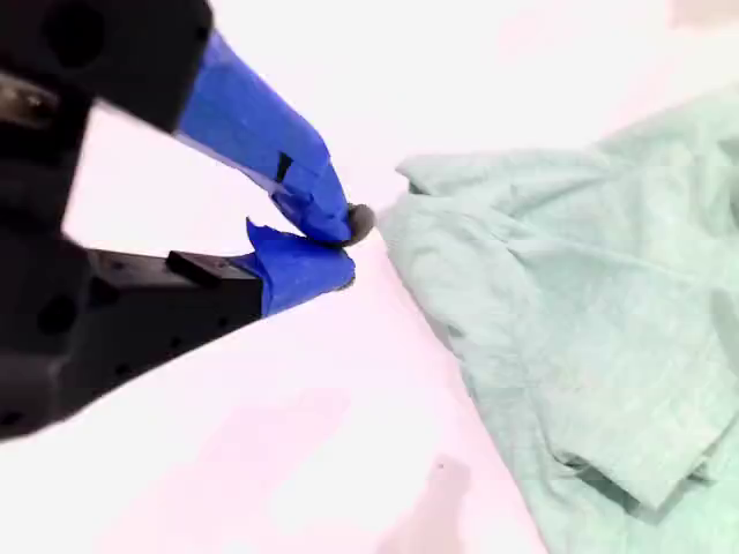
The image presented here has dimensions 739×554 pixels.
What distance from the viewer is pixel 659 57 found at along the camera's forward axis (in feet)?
0.743

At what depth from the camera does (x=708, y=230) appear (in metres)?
0.174

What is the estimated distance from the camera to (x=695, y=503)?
143 mm

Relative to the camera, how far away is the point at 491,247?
199mm

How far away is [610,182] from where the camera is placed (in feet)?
0.639

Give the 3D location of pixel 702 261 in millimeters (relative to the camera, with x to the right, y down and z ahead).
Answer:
(102, -2, 169)

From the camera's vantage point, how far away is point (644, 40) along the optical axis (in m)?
0.235

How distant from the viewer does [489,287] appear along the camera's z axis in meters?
0.197

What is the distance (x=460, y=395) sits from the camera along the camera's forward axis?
20.6 cm

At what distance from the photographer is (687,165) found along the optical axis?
185mm

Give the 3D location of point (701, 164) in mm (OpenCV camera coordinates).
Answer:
(110, -41, 183)

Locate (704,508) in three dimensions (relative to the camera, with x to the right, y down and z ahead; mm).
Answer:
(85, 73, 141)
